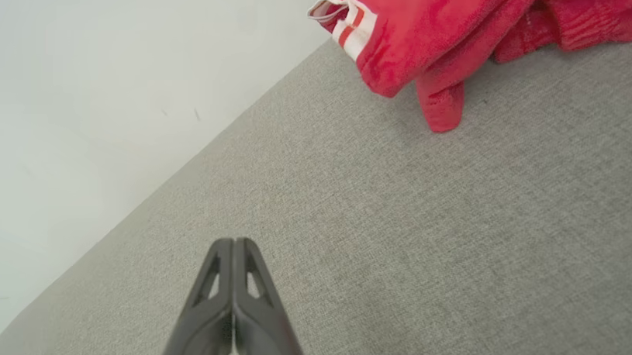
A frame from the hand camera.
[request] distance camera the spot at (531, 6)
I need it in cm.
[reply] about 20 cm
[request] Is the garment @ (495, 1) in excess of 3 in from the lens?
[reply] yes
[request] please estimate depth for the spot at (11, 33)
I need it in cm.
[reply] about 44 cm
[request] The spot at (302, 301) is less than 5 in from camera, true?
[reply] no
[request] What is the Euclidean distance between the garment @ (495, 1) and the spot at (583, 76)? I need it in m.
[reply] about 0.06 m
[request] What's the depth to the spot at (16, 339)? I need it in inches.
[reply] about 17 in
